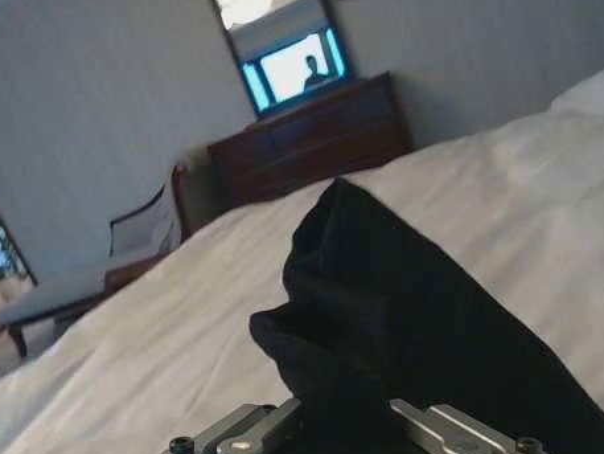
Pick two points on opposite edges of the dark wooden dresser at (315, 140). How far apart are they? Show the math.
Actual size ≈ 112.8 cm
Edges: (220, 173), (401, 111)
Size in the image = √((401 - 220)² + (173 - 111)²) = 191 px
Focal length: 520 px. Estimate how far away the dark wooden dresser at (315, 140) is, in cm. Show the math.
Depth = focal length × actual size / size in the image = 520 × 112.8 / 191 = 307.1 cm
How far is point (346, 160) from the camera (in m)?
2.99
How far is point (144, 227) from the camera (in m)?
3.80
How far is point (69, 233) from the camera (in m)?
4.07
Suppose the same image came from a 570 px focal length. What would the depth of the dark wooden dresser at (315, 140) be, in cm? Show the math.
Depth = focal length × actual size / size in the image = 570 × 112.8 / 191 = 336.6 cm
